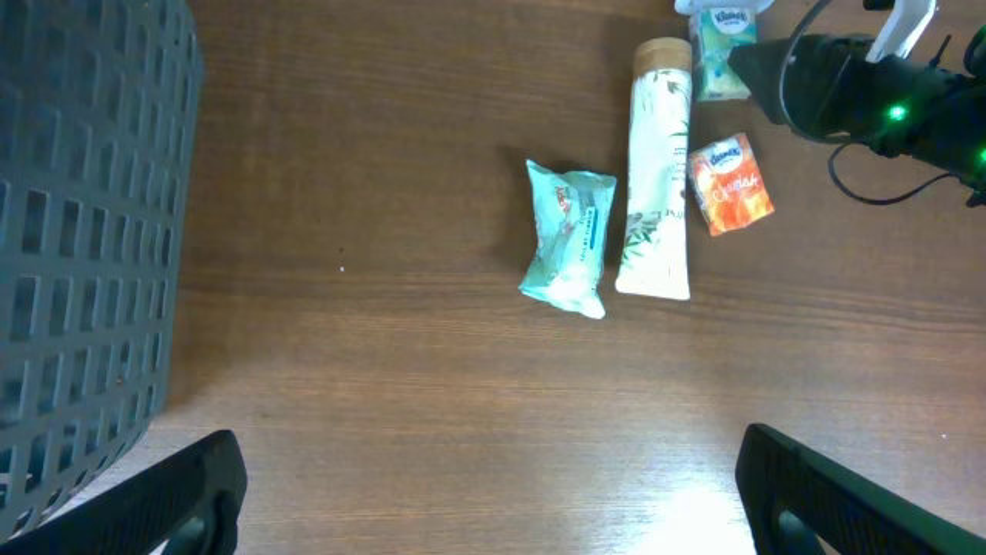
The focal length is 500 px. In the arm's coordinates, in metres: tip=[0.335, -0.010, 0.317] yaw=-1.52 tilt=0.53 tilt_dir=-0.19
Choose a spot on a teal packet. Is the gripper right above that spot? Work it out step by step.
Teal packet: at (573, 195)
Spot straight below the gripper: (441, 340)
Gap right in the picture: about 0.099 m
Gap up in the picture: about 0.115 m
Picture right, in the arm's axes = (cos(yaw), sin(yaw)) = (cos(-1.52), sin(-1.52)) = (0.051, -0.999)
Picture up, in the arm's axes = (-sin(yaw), cos(yaw)) = (0.999, 0.051)
Move = gap right * picture right + gap up * picture up = 0.099 * (0.051, -0.999) + 0.115 * (0.999, 0.051) = (0.120, -0.093) m
Goal = tip + move = (0.335, -0.010) + (0.120, -0.093) = (0.455, -0.103) m
Distance to move = sqrt(0.120^2 + (-0.093)^2) = 0.152 m
Lined up (within 0.02 m)? 0.152 >= 0.02, so no
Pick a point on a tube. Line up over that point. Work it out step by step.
Tube: at (652, 276)
Spot straight below the gripper: (441, 340)
Gap right in the picture: about 0.167 m
Gap up in the picture: about 0.053 m
Picture right, in the arm's axes = (cos(yaw), sin(yaw)) = (cos(-1.52), sin(-1.52)) = (0.051, -0.999)
Picture up, in the arm's axes = (-sin(yaw), cos(yaw)) = (0.999, 0.051)
Move = gap right * picture right + gap up * picture up = 0.167 * (0.051, -0.999) + 0.053 * (0.999, 0.051) = (0.061, -0.164) m
Goal = tip + move = (0.335, -0.010) + (0.061, -0.164) = (0.396, -0.174) m
Distance to move = sqrt(0.061^2 + (-0.164)^2) = 0.175 m
Already lined up (within 0.02 m)? 0.175 >= 0.02, so no
